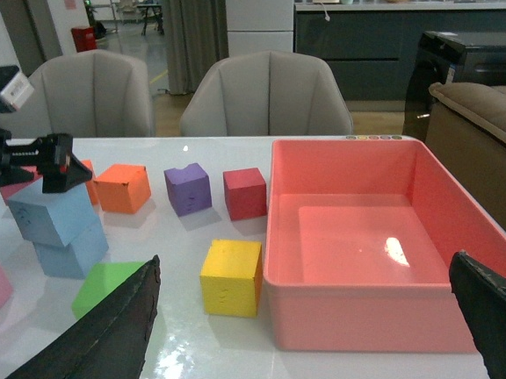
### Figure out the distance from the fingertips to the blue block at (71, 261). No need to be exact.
0.43 metres

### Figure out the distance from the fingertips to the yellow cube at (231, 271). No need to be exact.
0.29 metres

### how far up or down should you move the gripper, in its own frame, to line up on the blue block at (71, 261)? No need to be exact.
down: 0.23 metres

